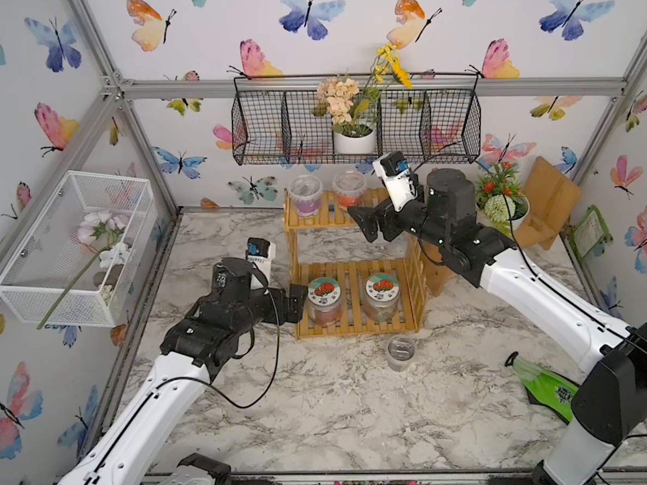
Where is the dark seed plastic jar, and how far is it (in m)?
(401, 349), 0.888 m
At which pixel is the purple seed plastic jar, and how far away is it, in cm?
(306, 190), 79.9 cm
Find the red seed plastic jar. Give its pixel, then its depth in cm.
(348, 187), 80.2 cm
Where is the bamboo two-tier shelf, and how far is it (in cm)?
(379, 296), 91.9 cm
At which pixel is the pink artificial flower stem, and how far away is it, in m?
(102, 230), 0.758 m
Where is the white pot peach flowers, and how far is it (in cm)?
(353, 109), 87.8 cm
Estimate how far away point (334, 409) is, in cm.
86.3
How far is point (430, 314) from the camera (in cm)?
101.7
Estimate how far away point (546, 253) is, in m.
1.137
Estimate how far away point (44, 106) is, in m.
0.773
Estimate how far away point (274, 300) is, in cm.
69.5
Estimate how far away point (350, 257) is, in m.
1.123
